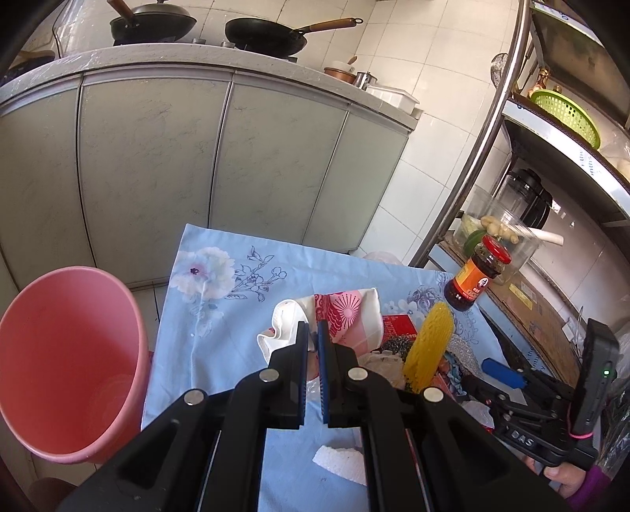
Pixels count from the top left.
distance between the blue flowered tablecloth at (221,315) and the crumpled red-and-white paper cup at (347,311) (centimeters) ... 14
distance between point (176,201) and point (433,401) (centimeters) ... 71
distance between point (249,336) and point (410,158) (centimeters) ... 101
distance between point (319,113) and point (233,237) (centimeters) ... 55
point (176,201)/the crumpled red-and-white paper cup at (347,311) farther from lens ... point (176,201)
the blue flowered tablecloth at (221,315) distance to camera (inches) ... 9
